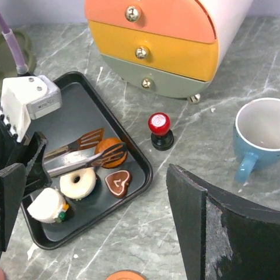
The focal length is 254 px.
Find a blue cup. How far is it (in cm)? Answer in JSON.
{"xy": [268, 130], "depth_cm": 38.1}
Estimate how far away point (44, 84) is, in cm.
27.3
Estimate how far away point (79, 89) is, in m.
0.595
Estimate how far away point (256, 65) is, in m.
0.494
